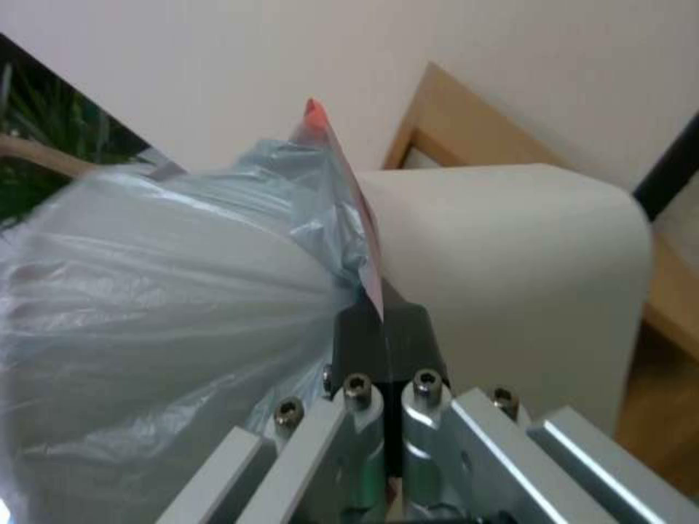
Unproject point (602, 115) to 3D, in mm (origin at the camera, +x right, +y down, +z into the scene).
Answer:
(436, -192, 608)

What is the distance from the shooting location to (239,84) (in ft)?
2.396

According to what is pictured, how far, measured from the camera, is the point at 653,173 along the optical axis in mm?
626

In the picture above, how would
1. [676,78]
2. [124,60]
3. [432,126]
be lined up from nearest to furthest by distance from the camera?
[432,126]
[676,78]
[124,60]

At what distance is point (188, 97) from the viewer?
2.516 ft

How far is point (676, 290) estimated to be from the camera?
38.5 centimetres

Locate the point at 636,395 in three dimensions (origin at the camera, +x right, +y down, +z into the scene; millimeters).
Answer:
(350, 121, 430)

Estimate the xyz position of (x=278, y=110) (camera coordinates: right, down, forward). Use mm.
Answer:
(-147, -235, 731)

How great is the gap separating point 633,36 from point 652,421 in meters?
0.448

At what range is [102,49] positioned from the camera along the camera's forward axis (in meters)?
0.767

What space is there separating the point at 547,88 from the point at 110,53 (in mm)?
884

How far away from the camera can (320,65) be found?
0.679 meters

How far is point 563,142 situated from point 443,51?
248 mm

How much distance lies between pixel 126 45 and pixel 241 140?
0.283m

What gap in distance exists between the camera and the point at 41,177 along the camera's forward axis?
139.7 centimetres

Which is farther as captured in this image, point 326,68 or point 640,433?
point 326,68

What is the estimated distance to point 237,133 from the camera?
0.772 meters

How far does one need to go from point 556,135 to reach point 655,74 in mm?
152

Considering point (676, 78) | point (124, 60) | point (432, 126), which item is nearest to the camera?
point (432, 126)

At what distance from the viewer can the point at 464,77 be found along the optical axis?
628 millimetres

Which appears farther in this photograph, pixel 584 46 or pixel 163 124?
pixel 163 124

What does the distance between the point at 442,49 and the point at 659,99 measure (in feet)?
1.187

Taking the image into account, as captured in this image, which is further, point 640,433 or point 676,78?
point 676,78
